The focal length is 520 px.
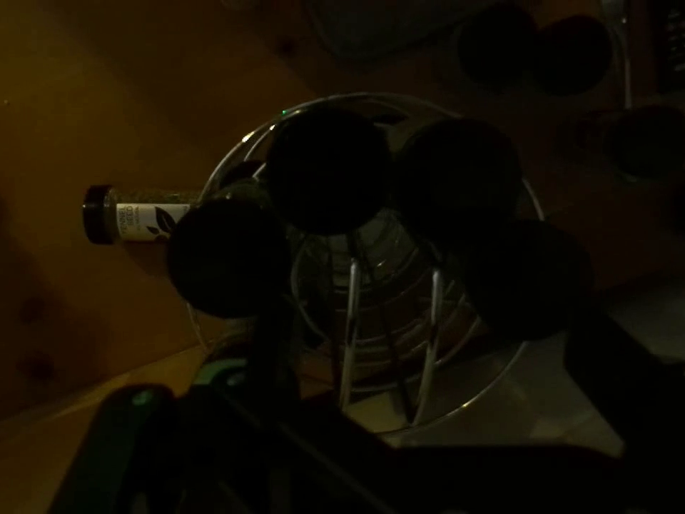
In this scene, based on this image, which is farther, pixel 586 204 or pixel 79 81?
pixel 586 204

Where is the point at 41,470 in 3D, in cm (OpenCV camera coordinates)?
(-20.0, 14.1, 34.2)

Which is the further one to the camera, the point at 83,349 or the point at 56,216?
the point at 83,349

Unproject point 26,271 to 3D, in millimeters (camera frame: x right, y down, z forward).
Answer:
(-258, 12, 422)

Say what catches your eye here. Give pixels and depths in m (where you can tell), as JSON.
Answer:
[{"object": "bottle", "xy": [150, 215], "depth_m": 0.373}, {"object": "spice rack", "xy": [250, 137]}]

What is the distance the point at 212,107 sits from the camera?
1.300 ft

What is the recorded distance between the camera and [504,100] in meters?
0.407

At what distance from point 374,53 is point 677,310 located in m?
0.320

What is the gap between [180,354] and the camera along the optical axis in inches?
17.48

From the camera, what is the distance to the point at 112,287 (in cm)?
43.0

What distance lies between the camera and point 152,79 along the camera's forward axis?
0.388 meters

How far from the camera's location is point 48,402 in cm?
45.1

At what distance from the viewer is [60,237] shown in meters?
0.416

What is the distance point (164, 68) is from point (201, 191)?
9.5 cm

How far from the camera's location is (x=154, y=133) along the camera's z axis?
1.308ft

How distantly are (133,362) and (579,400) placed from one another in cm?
35.9

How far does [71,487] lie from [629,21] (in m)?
0.461

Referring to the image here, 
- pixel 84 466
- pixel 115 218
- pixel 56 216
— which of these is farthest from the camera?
pixel 56 216
